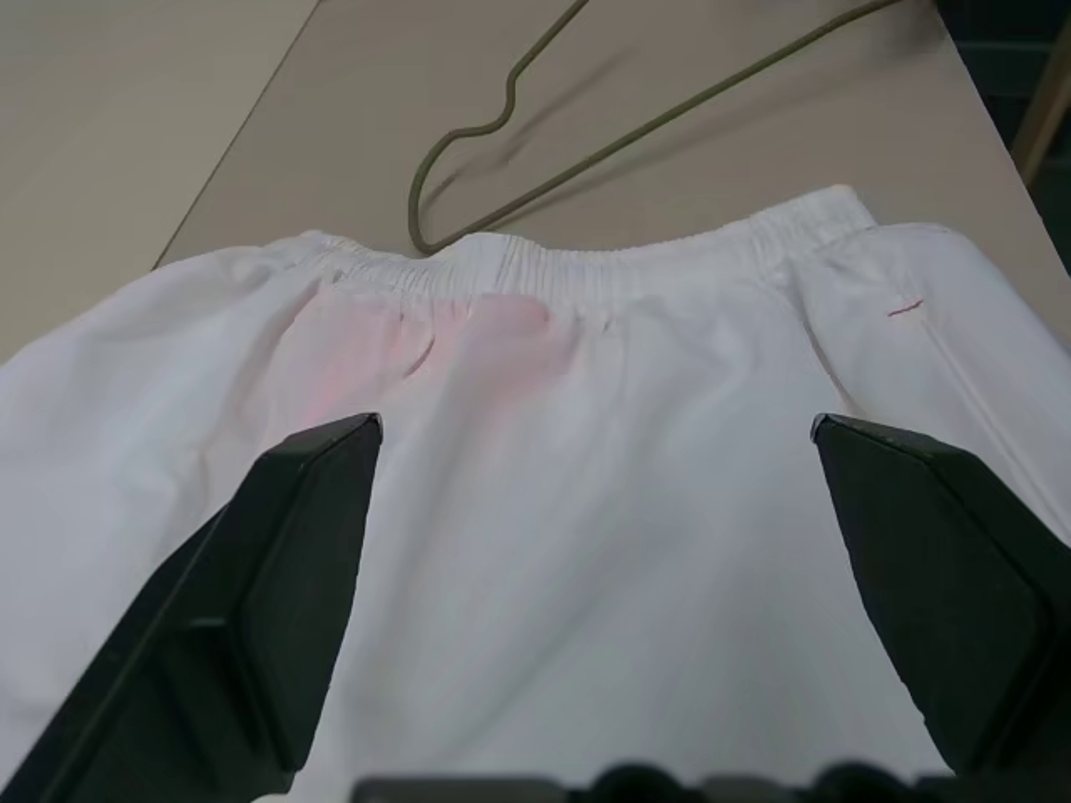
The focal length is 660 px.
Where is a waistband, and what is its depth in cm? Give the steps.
Pixel: (745, 250)
Edge pixels: (332, 279), (854, 232)
Apparent span = sqrt((854 - 332)^2 + (279 - 232)^2) = 524 px
Physical span: about 19.4 cm
Depth = focal length * physical span / apparent span = 660 * 19.4 / 524 = 24.4 cm
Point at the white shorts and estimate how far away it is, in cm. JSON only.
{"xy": [604, 581], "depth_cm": 17.1}
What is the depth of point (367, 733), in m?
0.15
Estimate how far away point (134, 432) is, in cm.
23.0
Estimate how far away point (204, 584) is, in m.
0.06
